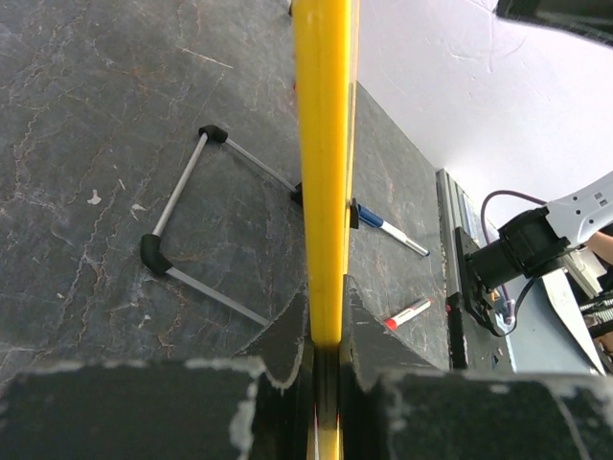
To center the gripper on the white-and-black marker at (368, 218), go left or right? Return JSON. Answer: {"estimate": "right"}
how far forward along the tool axis is the white-and-black marker at (368, 218) relative to the finger tips
In centimeters, please. Return JSON. Answer: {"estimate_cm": 23.1}
